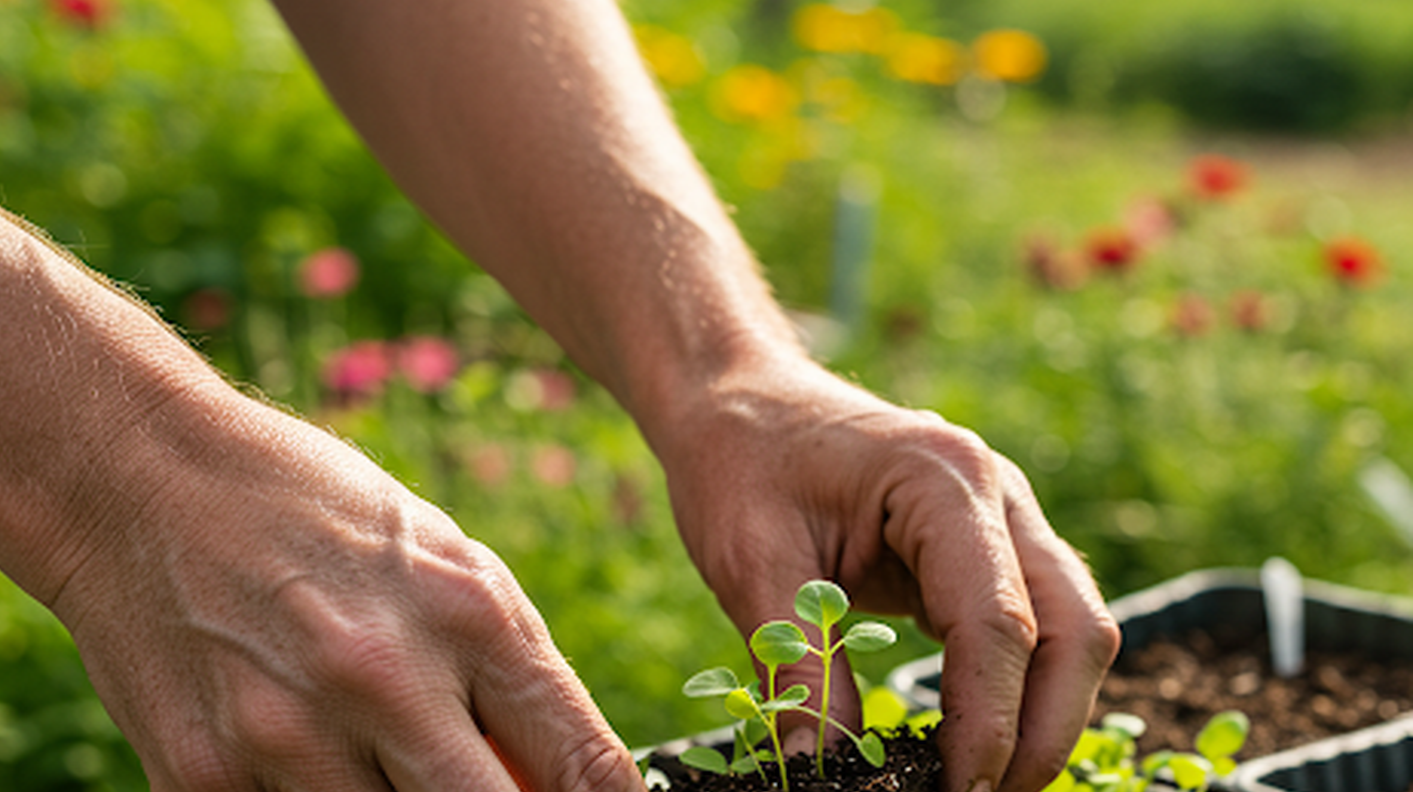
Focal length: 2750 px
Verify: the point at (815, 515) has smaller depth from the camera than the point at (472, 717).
No.
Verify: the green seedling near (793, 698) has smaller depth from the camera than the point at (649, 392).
Yes.
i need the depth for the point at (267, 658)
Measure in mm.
Maybe 554 mm.
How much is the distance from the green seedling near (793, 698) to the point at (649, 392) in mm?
My estimate is 127 mm.
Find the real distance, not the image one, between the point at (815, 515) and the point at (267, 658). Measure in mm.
Roughly 190 mm in a straight line.
